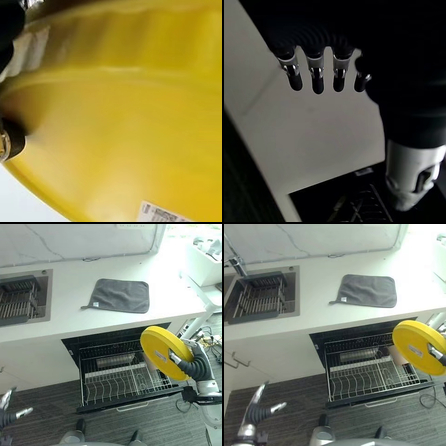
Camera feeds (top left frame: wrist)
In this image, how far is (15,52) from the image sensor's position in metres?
0.08

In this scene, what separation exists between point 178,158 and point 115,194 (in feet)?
0.20

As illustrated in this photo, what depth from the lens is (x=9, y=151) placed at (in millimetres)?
106

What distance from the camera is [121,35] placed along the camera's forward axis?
0.06 metres

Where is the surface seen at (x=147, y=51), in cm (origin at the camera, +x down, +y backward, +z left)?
(-1.3, -5.7, -0.8)

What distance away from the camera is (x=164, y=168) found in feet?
0.37

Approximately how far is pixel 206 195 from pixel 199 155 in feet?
0.12

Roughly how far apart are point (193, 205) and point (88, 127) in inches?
2.82

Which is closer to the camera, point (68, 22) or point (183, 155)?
point (68, 22)

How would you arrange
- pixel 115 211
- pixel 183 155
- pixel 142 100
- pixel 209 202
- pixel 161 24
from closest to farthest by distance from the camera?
pixel 161 24 < pixel 142 100 < pixel 183 155 < pixel 209 202 < pixel 115 211

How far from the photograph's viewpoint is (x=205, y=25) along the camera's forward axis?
0.05m

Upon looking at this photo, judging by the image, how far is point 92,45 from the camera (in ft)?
0.21

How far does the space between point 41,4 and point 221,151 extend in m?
0.08

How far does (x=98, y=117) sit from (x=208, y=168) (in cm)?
4.9

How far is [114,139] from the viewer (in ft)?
0.34

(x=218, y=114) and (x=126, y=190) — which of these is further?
(x=126, y=190)

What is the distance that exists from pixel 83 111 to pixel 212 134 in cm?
4.4

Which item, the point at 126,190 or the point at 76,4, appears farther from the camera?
the point at 126,190

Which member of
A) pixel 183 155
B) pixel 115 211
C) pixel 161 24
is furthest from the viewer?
pixel 115 211

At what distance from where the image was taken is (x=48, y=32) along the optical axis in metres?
0.07

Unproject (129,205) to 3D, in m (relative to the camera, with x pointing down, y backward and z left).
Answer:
(0.057, -0.156, -0.011)

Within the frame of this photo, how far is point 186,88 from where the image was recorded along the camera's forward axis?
0.184 ft

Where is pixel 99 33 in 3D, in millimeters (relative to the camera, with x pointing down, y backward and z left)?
(-21, -64, 3)
